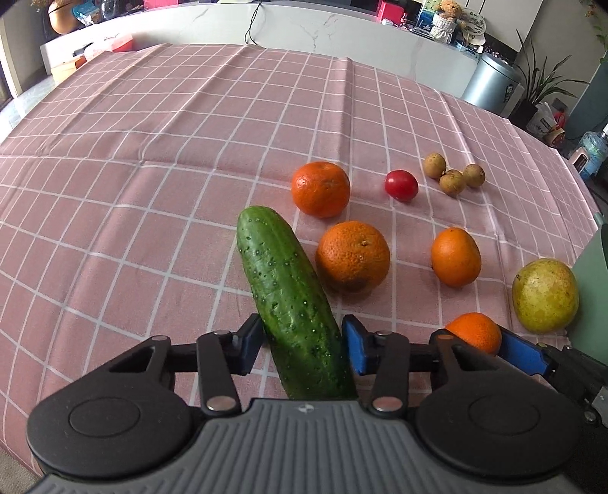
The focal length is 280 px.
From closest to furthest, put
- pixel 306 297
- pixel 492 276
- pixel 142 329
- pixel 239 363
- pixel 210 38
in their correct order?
pixel 239 363 < pixel 306 297 < pixel 142 329 < pixel 492 276 < pixel 210 38

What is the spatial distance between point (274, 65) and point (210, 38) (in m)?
1.377

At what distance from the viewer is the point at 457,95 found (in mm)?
1372

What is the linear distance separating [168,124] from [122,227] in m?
0.136

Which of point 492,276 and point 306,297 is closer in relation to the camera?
point 306,297

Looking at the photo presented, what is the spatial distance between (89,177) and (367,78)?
1.329 feet

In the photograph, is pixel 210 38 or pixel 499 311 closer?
pixel 499 311

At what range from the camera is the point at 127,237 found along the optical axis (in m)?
0.185

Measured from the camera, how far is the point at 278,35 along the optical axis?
1.217m

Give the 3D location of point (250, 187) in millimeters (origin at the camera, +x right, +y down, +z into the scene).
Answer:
(-45, -54, 224)

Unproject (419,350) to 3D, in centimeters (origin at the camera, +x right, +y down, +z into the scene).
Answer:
(4.1, 3.5, 9.2)

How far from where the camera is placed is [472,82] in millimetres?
1157

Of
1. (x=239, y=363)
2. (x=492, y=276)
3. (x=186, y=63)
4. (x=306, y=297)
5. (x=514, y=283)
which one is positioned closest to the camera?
(x=239, y=363)

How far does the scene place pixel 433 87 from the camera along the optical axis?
4.477ft

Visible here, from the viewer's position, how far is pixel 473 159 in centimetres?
30.3

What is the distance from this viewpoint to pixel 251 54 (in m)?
0.381

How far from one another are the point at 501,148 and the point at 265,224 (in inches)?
16.29

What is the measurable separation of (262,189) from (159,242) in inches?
3.63

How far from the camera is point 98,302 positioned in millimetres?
158

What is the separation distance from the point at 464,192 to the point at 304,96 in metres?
0.222

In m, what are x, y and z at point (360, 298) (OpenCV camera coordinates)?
(0.037, 0.030, 0.189)

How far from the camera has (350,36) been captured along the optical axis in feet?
3.909

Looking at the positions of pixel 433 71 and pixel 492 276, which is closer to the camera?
pixel 492 276
